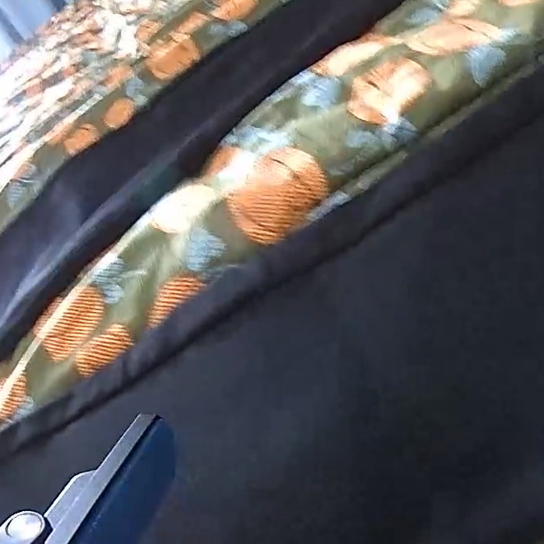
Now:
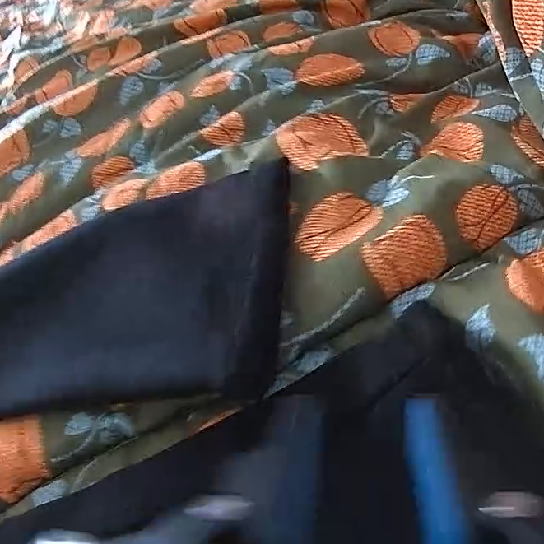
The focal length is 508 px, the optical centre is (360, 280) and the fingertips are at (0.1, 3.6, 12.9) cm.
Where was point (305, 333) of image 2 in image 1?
[538, 38]
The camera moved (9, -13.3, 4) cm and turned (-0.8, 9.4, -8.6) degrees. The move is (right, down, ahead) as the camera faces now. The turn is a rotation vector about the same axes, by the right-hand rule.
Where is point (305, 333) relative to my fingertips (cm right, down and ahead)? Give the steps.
In image 1: (538, 38)
Lens distortion: too large to triangulate
Estimated depth ~ 19.6 cm
Right of the camera = (x - centre x) * depth / focal length = (305 - 360) * 19.6 / 508 = -2.1 cm
Down from the camera = (y - centre y) * depth / focal length = (333 - 280) * 19.6 / 508 = 2.0 cm
Offset = (right, down, depth) - fingertips = (-2.1, 2.0, 19.6) - (0.1, 3.6, 12.9) = (-2.2, -1.6, 6.7) cm
Would the fingertips close on that exact spot? no
